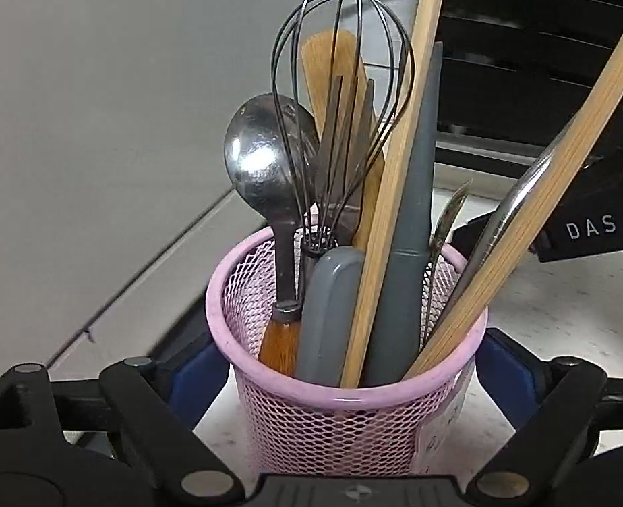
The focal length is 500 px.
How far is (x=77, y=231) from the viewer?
0.17 meters

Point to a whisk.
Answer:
(341, 36)

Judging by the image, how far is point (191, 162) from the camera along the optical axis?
0.23 m

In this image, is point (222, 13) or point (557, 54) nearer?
point (222, 13)

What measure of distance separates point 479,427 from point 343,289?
139 mm

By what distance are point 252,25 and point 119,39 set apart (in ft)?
0.33

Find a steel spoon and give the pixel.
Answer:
[259, 158]

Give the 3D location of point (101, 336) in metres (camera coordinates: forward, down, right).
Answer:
(0.195, 0.035, -0.088)

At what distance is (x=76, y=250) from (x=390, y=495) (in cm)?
14.9

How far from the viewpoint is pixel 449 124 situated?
0.33m

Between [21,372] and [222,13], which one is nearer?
[21,372]

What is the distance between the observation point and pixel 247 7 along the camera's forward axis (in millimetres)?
228

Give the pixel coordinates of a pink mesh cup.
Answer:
[348, 421]

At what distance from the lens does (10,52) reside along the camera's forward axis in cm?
11.6

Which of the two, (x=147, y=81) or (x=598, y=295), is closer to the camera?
(x=147, y=81)

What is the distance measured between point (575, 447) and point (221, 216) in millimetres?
222

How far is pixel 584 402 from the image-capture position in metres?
0.08

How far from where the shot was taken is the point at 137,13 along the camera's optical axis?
0.16 metres

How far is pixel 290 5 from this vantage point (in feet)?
0.89

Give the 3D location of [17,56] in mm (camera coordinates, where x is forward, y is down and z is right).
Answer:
(119, -54, -87)
